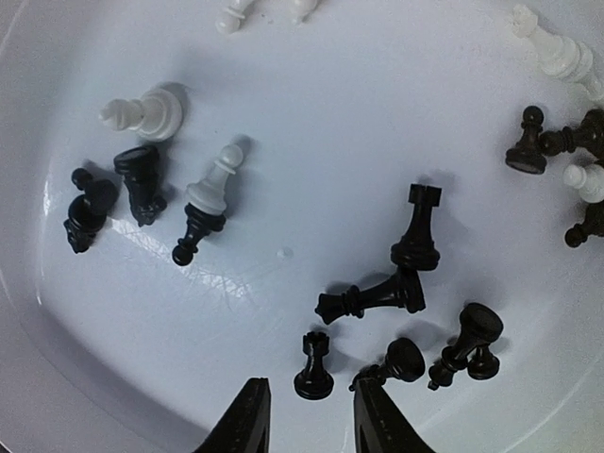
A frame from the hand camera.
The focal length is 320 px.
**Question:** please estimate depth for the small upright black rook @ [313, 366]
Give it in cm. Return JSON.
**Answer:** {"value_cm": 12.6}

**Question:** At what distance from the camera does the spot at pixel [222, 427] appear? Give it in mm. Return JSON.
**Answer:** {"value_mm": 64}

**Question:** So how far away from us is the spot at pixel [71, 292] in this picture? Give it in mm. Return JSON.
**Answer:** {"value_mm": 140}

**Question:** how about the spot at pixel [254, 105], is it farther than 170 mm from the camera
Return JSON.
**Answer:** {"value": false}

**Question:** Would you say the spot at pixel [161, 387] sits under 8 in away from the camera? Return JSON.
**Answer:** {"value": true}

